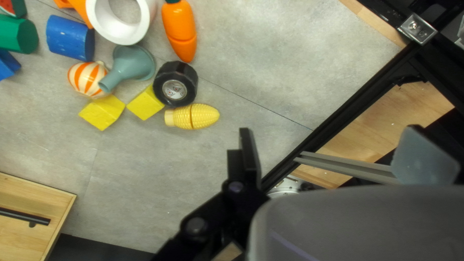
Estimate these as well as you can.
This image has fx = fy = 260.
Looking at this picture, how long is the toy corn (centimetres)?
About 8 cm
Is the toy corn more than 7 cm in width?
No
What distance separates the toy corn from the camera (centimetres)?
About 37 cm
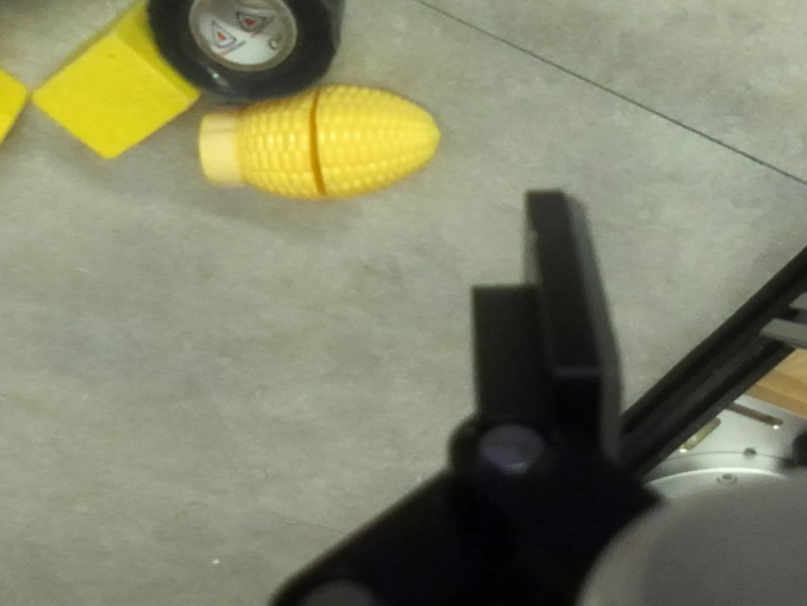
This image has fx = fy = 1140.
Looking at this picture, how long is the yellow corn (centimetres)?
About 8 cm
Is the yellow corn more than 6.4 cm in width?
No
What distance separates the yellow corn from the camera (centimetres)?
About 36 cm
